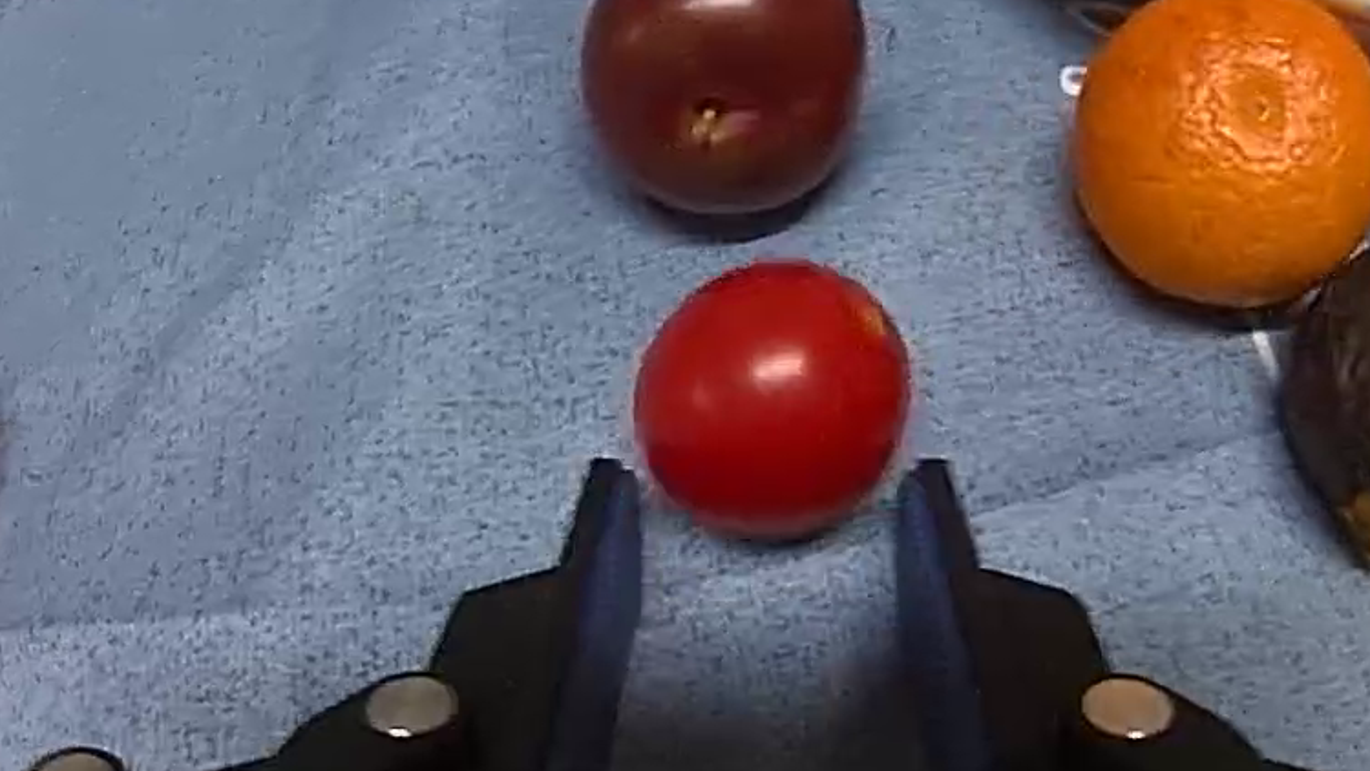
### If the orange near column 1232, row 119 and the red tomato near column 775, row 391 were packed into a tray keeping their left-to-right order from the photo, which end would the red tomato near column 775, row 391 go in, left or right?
Left.

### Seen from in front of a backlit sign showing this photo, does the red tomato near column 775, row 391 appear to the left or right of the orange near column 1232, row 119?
Left.

